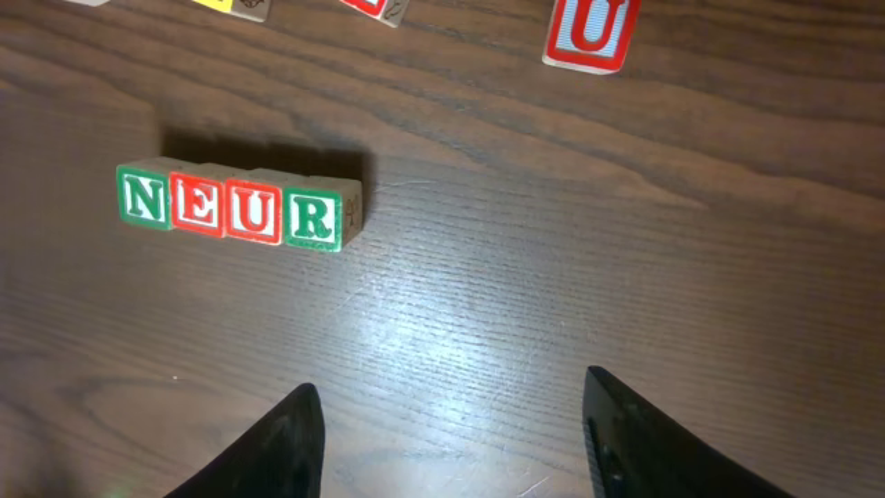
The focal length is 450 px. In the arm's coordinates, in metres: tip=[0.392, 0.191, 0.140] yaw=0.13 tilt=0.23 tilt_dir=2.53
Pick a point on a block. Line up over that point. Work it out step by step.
Block: at (591, 22)
Going straight down, the gripper lands at: (487, 237)
Gap right in the image ≈ 0.039 m
Gap up in the image ≈ 0.095 m
Image right, in the arm's axes = (cos(yaw), sin(yaw)) = (cos(0.13), sin(0.13)) = (0.992, 0.130)
Image up, in the arm's axes = (-sin(yaw), cos(yaw)) = (-0.130, 0.992)
Move = gap right * image right + gap up * image up = 0.039 * (0.992, 0.130) + 0.095 * (-0.130, 0.992) = (0.026, 0.099) m
Target = tip + move = (0.392, 0.191) + (0.026, 0.099) = (0.418, 0.290) m
Length of the move = sqrt(0.026^2 + 0.099^2) = 0.102 m
Lined up already (within 0.02 m)? 0.102 >= 0.02, so no
